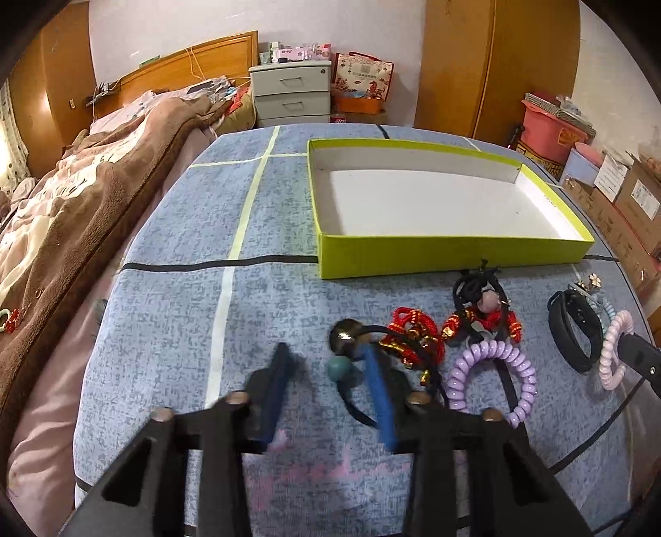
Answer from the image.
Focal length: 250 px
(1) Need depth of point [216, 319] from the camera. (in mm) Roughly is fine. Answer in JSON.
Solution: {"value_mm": 133}
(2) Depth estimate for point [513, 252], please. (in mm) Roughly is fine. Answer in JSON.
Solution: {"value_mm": 142}
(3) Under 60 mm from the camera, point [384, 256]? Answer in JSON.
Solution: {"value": false}
